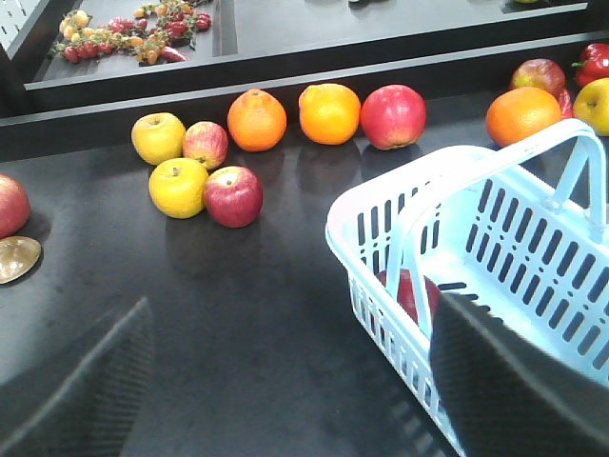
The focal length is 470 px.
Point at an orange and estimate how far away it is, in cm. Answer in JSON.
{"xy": [328, 105], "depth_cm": 68.1}
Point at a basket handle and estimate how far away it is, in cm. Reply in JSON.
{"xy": [588, 148], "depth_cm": 34.2}
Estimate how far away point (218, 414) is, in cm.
45.0
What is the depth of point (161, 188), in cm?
60.9
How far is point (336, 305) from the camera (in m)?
0.525
